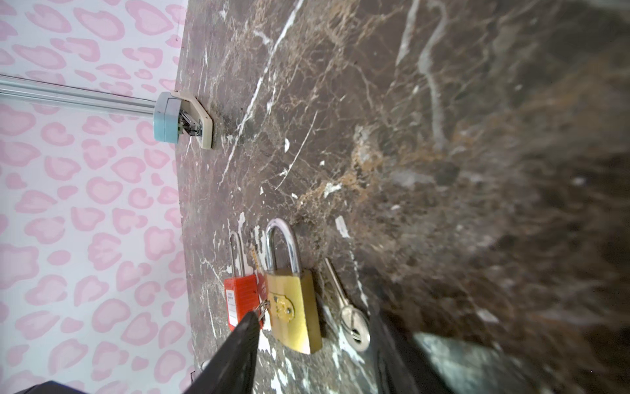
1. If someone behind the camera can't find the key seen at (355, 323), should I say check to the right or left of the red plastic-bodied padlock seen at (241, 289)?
Right.
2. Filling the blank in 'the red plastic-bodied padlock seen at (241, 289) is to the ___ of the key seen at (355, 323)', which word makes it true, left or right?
Left.
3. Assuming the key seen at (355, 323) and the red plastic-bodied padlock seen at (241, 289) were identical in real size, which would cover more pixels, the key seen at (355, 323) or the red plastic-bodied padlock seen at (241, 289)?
The key.
